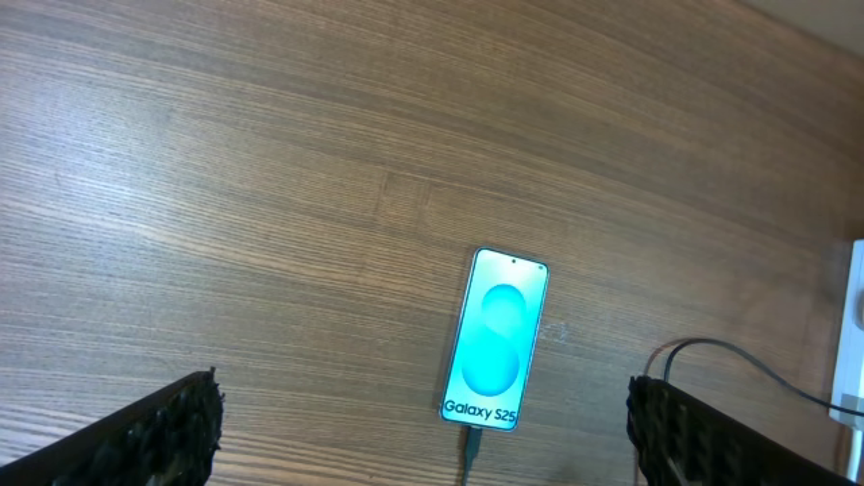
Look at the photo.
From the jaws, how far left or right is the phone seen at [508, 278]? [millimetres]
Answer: 65 right
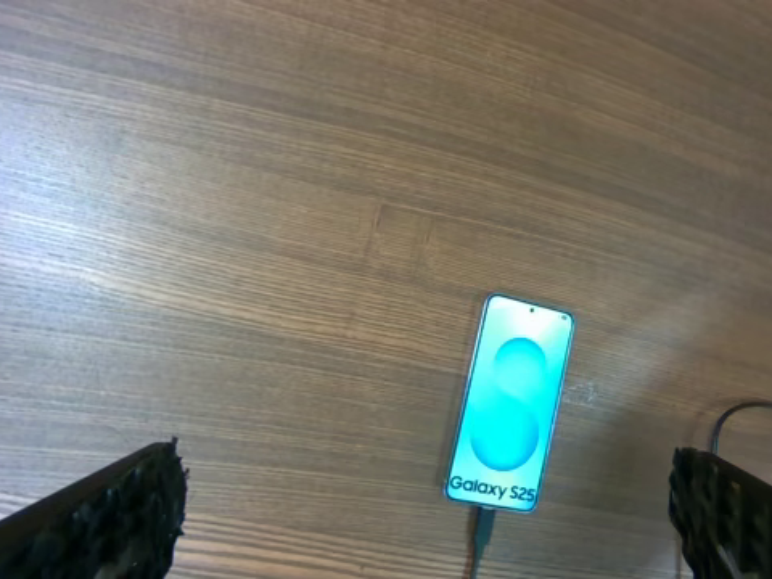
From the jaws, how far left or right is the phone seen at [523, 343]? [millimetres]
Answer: 62 right
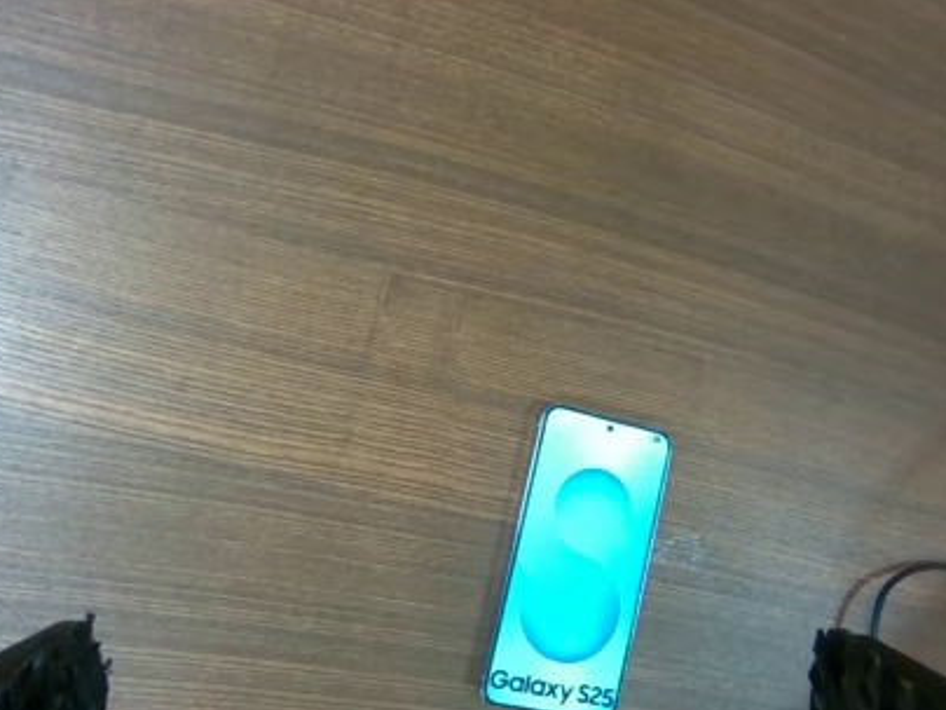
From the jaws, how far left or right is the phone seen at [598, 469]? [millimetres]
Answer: 62 right
